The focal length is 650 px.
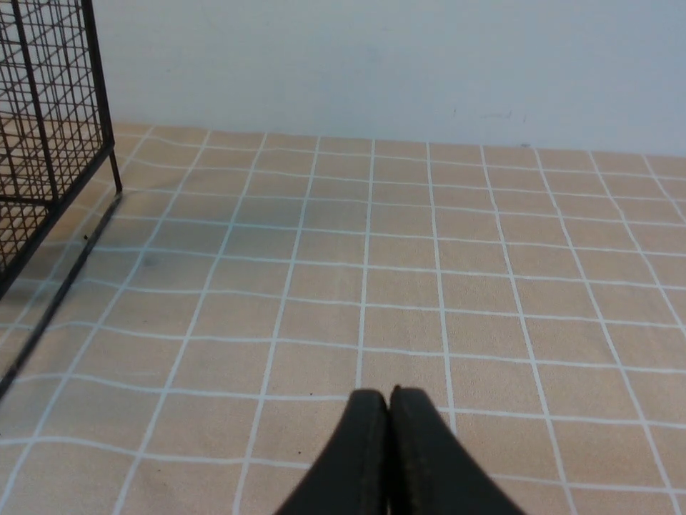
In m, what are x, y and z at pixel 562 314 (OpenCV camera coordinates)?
(0.132, 0.034, 0.387)

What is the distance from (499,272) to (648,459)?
0.506 feet

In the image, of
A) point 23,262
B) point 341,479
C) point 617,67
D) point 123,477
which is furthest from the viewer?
point 617,67

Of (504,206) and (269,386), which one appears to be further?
(504,206)

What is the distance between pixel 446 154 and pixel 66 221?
30.6 centimetres

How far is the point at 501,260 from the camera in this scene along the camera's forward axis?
17.04 inches

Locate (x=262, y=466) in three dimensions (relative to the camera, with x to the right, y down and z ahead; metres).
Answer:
(-0.037, 0.097, 0.302)

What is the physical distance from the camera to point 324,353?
0.363m

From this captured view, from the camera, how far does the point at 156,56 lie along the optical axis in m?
0.568

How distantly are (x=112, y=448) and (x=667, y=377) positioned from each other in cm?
28.7

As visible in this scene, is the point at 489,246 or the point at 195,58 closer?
the point at 489,246

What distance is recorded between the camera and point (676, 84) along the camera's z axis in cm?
52.3

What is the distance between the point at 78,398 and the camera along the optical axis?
0.339 m

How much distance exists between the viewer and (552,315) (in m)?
0.386

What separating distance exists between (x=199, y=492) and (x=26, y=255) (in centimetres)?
17.6

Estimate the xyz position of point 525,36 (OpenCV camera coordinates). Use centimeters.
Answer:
(14.5, -17.6, 51.6)

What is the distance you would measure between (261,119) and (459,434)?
370 mm

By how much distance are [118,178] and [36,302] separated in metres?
0.138

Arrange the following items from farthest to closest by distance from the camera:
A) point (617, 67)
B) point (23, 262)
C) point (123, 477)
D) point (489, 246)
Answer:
1. point (617, 67)
2. point (489, 246)
3. point (23, 262)
4. point (123, 477)

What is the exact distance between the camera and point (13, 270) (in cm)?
36.2

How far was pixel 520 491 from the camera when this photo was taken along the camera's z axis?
288mm

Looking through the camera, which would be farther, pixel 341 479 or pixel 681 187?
pixel 681 187

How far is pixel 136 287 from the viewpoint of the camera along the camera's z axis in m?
0.414
